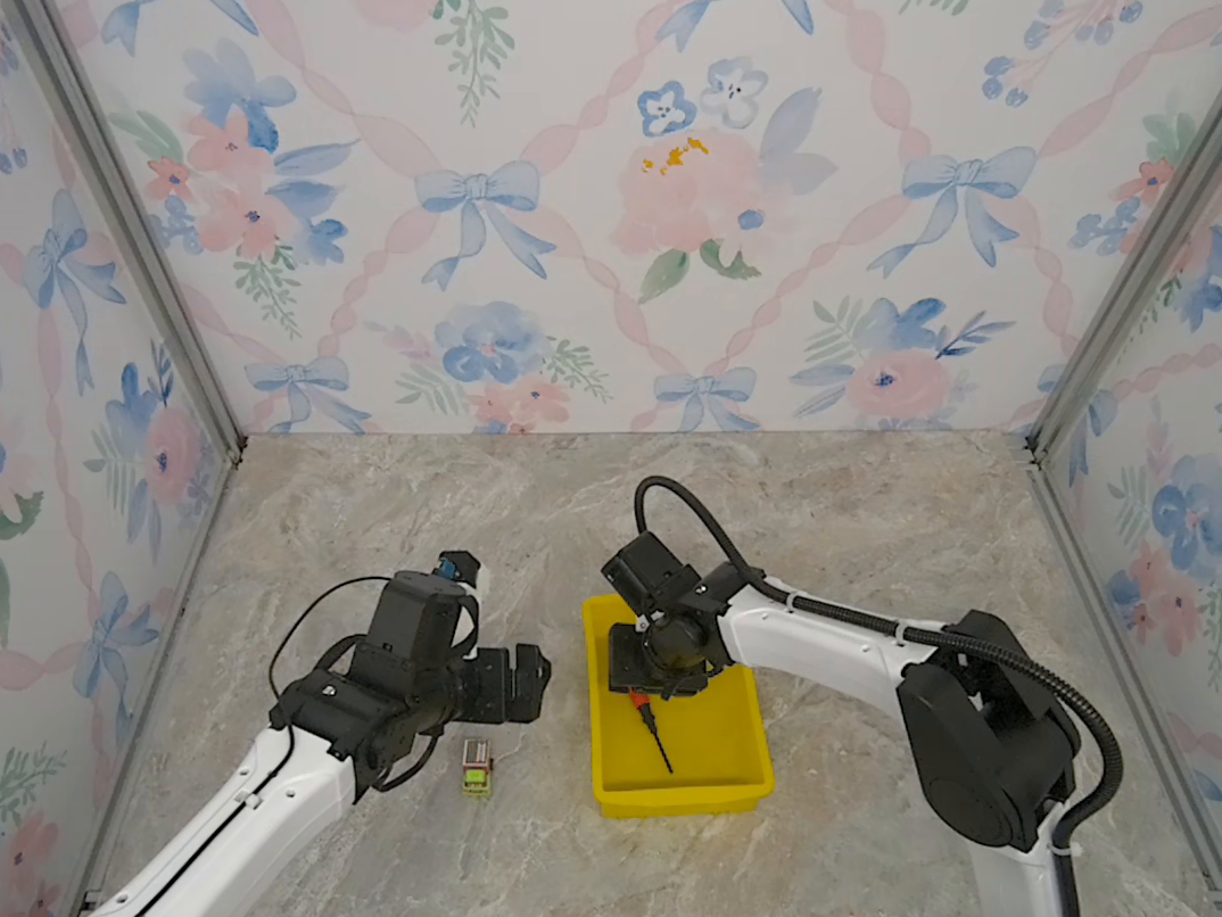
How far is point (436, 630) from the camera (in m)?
0.634
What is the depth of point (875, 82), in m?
0.883
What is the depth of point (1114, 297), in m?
1.053
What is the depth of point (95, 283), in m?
0.934
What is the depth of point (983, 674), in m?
0.582
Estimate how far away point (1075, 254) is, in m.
1.025
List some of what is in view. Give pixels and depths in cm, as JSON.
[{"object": "small green grey toy", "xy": [478, 759], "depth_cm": 88.9}]
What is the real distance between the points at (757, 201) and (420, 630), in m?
0.660
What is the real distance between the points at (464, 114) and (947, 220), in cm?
56.6
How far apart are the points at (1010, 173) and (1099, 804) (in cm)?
72.7
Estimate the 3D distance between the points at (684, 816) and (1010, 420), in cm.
77.7
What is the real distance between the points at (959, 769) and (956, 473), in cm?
75.6
